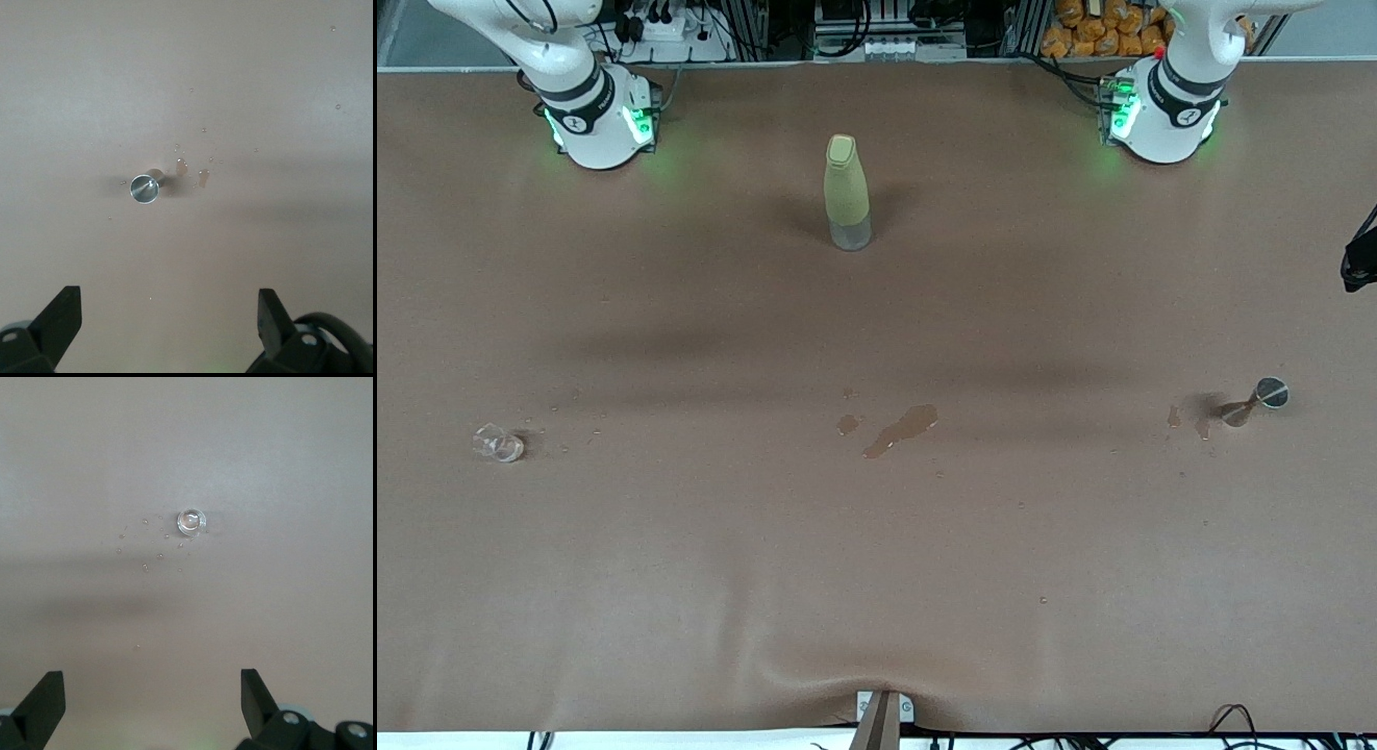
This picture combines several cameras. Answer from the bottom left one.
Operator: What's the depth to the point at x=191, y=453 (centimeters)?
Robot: approx. 58.5cm
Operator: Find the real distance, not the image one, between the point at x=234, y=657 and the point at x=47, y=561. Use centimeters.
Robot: approx. 44.8cm
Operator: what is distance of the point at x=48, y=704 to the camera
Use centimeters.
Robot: approx. 12.7cm
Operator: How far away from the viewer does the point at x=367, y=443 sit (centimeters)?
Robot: approx. 59.8cm
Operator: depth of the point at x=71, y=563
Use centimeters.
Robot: approx. 61.1cm
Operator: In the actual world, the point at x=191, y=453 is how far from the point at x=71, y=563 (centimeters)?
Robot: approx. 32.5cm
